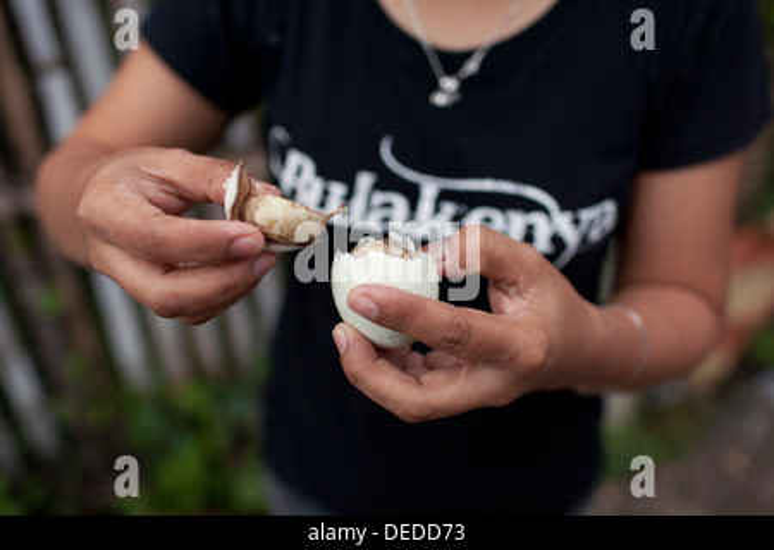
* **distance from camera to the egg contents at x=274, y=213 (centimeters):** 40
* **the balut egg at x=382, y=272 / the egg contents at x=274, y=213 distance (centimeters):** 6
* **the spot at x=420, y=394 ↔ the spot at x=644, y=306 distance (centimeters):** 17
* **the spot at x=704, y=275 range from camera (centimeters):** 52
* **the balut egg at x=382, y=272 or the spot at x=683, y=213 farther away:** spot at x=683, y=213
